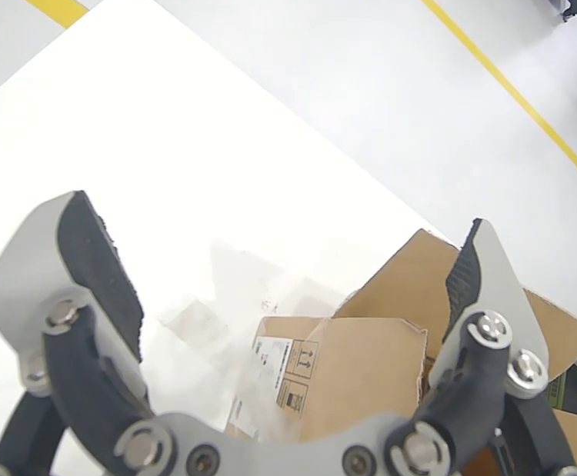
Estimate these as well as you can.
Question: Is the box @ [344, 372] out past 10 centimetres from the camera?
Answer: Yes

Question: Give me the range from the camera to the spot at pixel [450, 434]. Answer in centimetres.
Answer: 6.9 centimetres

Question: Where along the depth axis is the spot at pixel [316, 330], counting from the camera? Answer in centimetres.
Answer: 35.3 centimetres

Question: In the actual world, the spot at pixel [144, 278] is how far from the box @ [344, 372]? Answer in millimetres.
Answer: 256 millimetres

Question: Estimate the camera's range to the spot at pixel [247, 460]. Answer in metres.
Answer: 0.064 metres

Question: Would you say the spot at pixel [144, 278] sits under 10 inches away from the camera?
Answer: No

